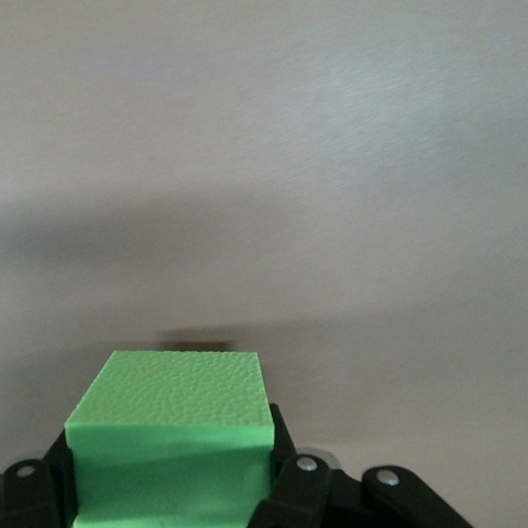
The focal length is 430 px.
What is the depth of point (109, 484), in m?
0.12
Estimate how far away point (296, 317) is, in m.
0.20
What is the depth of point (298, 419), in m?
0.21
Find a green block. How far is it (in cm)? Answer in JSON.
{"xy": [168, 433], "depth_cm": 12.1}
